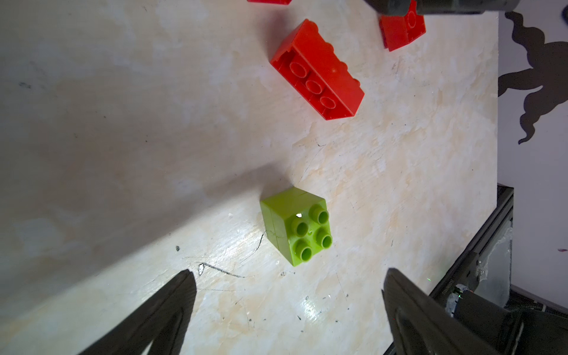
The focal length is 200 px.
Question: For the hand to aim right at the lime lego brick at (294, 211), up or down according to its camera?
Answer: up

Question: find the forward offset of the lime lego brick at (294, 211) from the fingertips along the approach axis
Give it in meters. A rough figure will do.
Answer: 0.04 m

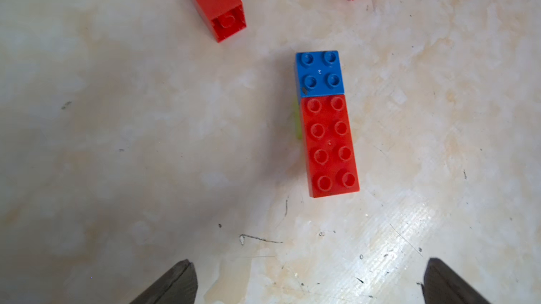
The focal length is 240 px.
Question: For the hand to aim right at the blue brick at (318, 67), up or down according to its camera?
Answer: up

Question: find the forward offset of the blue brick at (318, 67) from the fingertips along the approach axis
Give it in meters. A rough figure will do.
Answer: 0.11 m

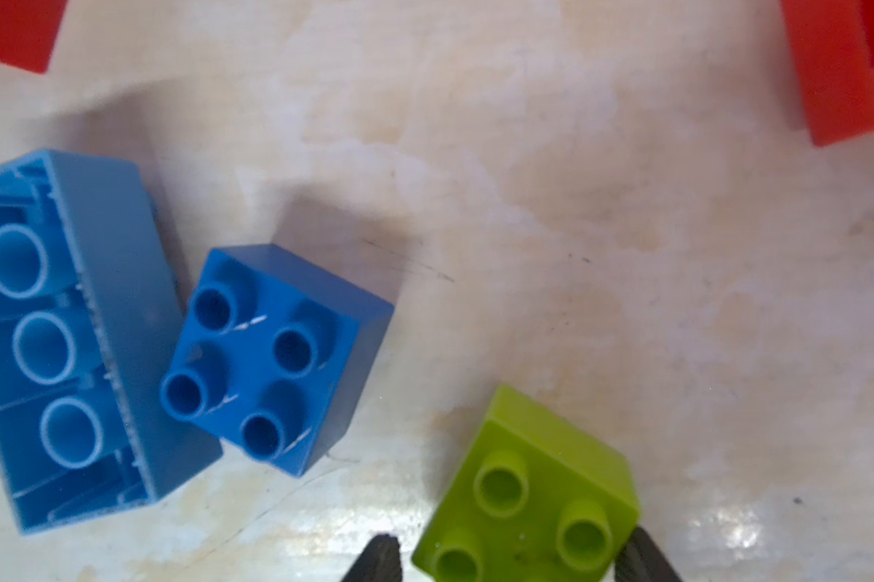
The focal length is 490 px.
Question: For the hand to aim right at the lime brick at (537, 515), up or down according to its camera?
Answer: up

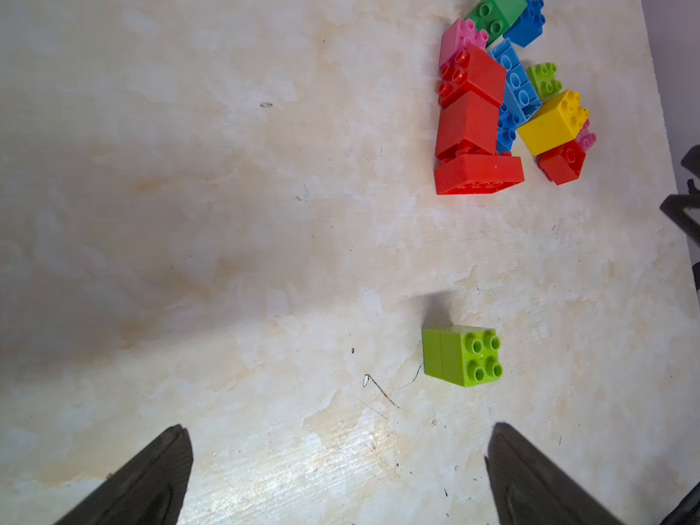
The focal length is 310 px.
Question: For the hand to aim right at the blue brick at (522, 98), up or down according to its camera?
Answer: up

